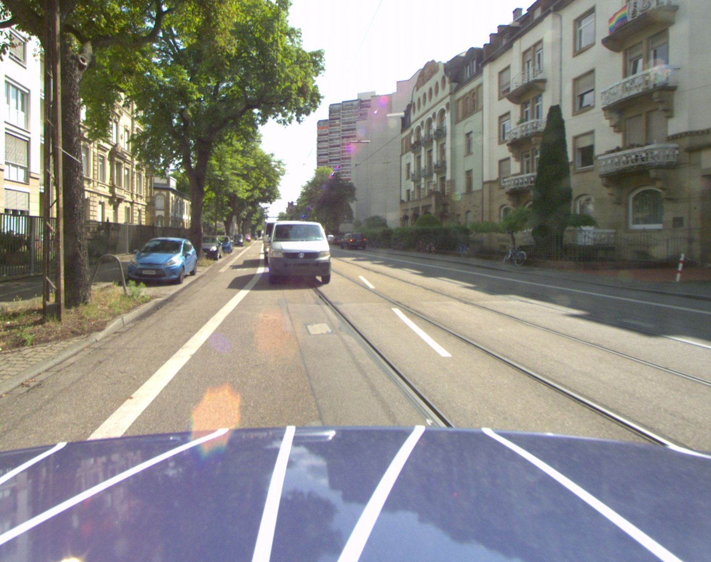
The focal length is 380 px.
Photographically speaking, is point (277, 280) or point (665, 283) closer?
point (277, 280)

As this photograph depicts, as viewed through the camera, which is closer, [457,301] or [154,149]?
[457,301]

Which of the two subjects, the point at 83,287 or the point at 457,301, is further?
the point at 457,301

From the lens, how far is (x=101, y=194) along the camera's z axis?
89.5ft

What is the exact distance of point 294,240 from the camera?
42.1 ft

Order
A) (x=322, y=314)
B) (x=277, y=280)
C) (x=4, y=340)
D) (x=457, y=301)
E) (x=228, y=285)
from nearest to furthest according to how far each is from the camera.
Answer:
(x=4, y=340), (x=322, y=314), (x=457, y=301), (x=277, y=280), (x=228, y=285)

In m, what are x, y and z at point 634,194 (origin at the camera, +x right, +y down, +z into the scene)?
(13.54, -4.47, 21.38)

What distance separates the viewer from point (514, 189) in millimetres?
28964

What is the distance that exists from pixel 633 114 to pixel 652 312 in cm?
1571

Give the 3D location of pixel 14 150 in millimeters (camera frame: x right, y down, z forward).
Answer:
(-18327, -6830, 17032)

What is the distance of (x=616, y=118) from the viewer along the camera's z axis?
2110cm

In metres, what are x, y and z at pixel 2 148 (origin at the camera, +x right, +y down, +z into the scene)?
(-17.90, -6.56, 15.94)

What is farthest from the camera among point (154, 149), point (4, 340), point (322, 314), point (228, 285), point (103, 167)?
point (103, 167)

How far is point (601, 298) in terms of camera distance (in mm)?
11773

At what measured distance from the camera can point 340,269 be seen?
17745mm

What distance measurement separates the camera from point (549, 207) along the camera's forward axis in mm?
18959

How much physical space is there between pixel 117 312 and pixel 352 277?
9.03 meters

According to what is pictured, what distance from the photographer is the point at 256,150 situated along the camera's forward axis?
31.7 metres

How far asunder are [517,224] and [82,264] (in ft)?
66.6

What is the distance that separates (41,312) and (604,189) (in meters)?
26.1

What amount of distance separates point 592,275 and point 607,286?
3153 millimetres

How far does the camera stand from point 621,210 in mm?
21876

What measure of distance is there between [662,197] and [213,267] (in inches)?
817
